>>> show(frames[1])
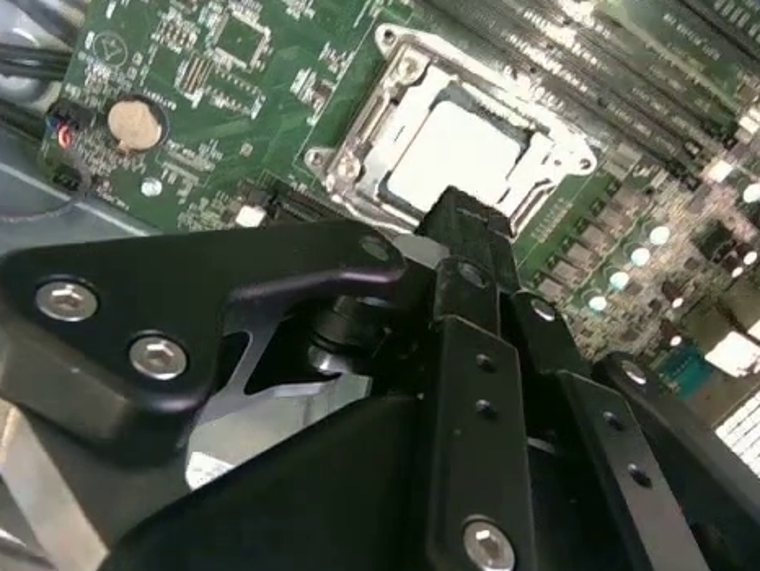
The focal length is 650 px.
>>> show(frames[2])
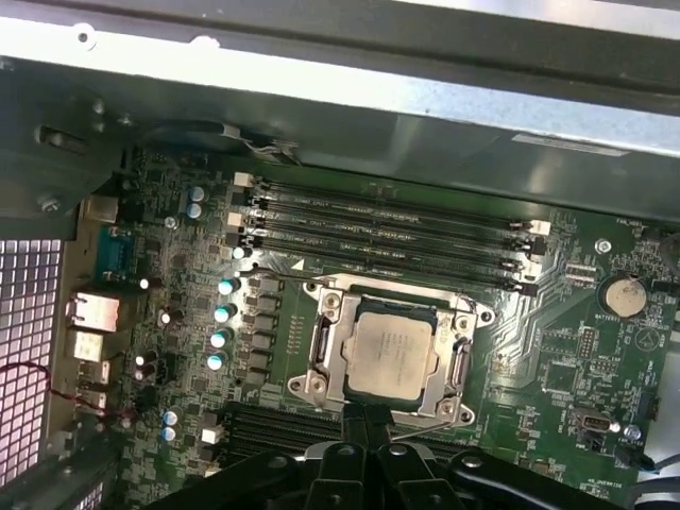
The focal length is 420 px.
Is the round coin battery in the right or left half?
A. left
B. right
B
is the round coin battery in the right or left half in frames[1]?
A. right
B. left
B
